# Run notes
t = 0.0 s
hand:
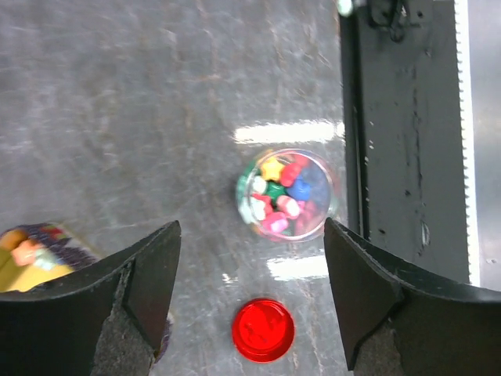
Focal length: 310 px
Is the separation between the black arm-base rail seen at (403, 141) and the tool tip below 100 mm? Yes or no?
no
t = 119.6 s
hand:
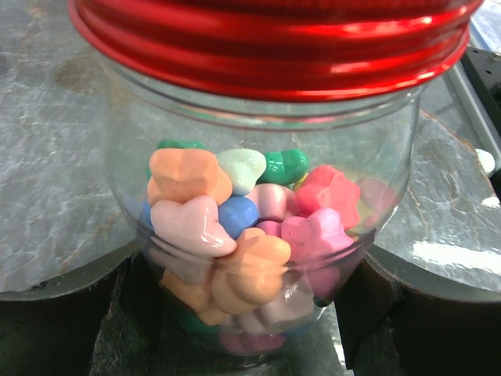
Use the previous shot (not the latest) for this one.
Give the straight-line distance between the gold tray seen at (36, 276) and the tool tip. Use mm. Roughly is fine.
269 mm
